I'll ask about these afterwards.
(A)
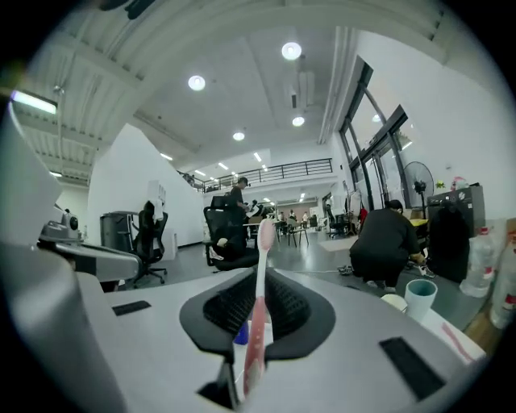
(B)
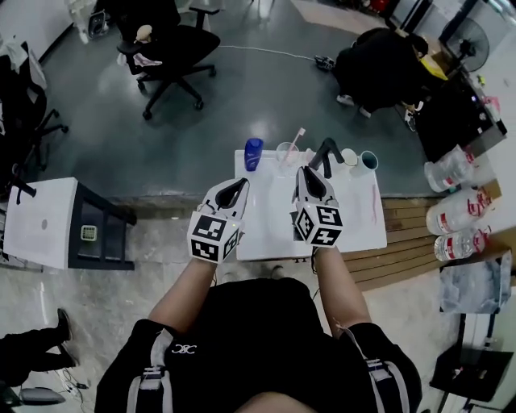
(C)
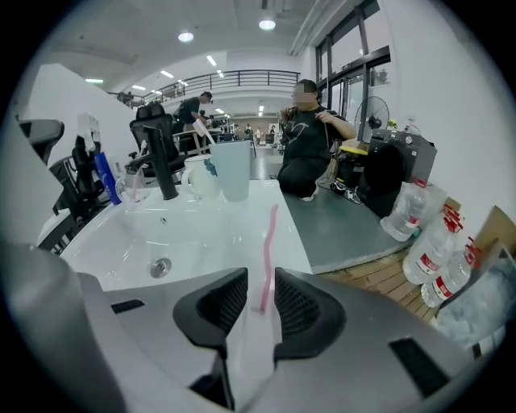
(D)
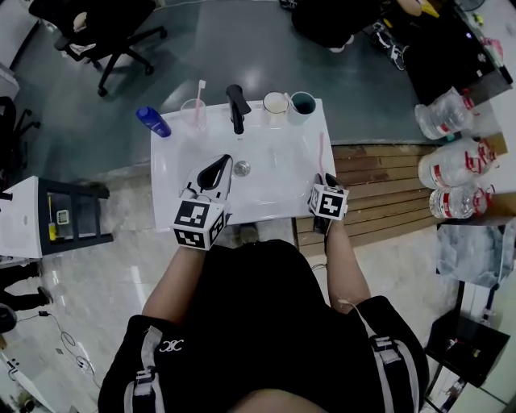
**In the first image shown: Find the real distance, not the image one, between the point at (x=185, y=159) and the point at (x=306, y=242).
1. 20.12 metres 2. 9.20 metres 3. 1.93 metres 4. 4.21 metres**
2

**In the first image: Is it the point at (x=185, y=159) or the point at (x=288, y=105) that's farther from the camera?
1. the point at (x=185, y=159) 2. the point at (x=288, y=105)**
1

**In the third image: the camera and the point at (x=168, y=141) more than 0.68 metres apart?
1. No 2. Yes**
2

